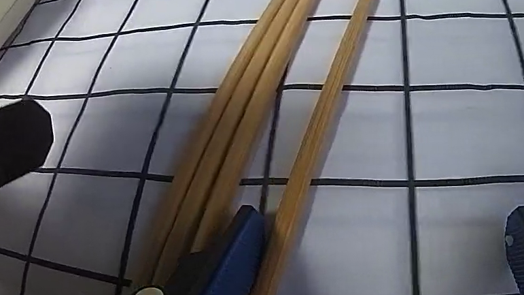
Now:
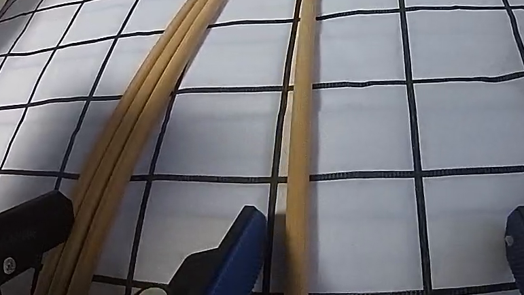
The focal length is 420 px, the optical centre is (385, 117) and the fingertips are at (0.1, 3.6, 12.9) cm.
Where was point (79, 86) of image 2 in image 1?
[155, 76]
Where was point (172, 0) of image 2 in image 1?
out of view
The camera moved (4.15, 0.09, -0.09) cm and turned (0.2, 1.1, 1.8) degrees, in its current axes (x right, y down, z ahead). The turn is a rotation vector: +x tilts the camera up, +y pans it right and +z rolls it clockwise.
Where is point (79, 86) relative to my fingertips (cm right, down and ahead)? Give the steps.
Same point in image 1: (155, 76)
Lens distortion: too large to triangulate
Estimated depth: about 15.8 cm
Right of the camera: about -14.4 cm
Down from the camera: about -1.5 cm
Offset = (right, down, depth) - fingertips = (-14.4, -1.5, 15.8) - (0.1, 3.6, 12.9) = (-14.5, -5.1, 2.9) cm
Between the fingers? no
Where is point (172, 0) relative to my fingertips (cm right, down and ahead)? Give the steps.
Same point in image 1: out of view, so can't triangulate
Estimated depth: about 19.0 cm
Right of the camera: about -11.0 cm
Down from the camera: about -6.0 cm
Offset = (right, down, depth) - fingertips = (-11.0, -6.0, 19.0) - (0.1, 3.6, 12.9) = (-11.1, -9.6, 6.1) cm
Between the fingers? no
